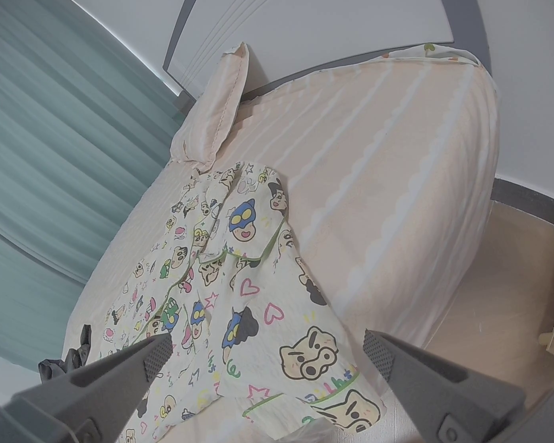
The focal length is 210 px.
From where this photo was taken, how far away is pixel (134, 130)? The distance between the lens and pixel (134, 130) is 1.312 m.
Which object has the greater depth, pixel (424, 192) or pixel (372, 413)? Comparing how far pixel (424, 192) and pixel (372, 413) are from the camera, the farther is pixel (424, 192).
Can you tell how far pixel (382, 235) is from the camera? From where the picture was taken, pixel (382, 235) is about 0.188 m away.
the camera and pixel (125, 269) more than 0.31 m apart? (Y/N) Y
Figure out whether pixel (202, 340) or pixel (156, 303) is nearer the camera. Depth-wise, of pixel (156, 303) and pixel (202, 340), the nearer is pixel (202, 340).
